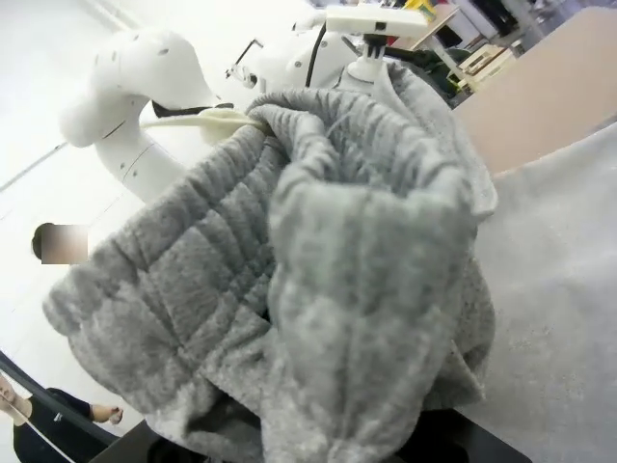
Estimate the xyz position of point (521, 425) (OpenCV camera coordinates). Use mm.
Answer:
(136, 118, 172)

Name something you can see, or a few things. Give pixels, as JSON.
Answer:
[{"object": "ribbed waistband", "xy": [318, 251]}]

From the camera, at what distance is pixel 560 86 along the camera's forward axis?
0.358m

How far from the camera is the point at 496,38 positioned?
10.362ft

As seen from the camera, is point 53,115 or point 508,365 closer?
point 508,365

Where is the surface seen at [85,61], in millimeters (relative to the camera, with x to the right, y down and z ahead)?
(-2612, -2097, 3100)

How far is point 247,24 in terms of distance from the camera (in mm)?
3362

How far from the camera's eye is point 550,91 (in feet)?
1.217

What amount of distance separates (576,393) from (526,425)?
38mm

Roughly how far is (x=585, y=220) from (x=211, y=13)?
4.266 meters

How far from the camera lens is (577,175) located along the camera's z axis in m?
0.259

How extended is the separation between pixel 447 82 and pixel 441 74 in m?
0.095

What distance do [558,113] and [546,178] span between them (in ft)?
0.401

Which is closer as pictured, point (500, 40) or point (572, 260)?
point (572, 260)

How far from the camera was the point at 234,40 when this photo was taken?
3425 millimetres

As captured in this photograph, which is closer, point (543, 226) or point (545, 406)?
point (545, 406)

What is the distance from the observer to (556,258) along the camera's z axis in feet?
0.764

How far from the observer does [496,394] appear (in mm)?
205
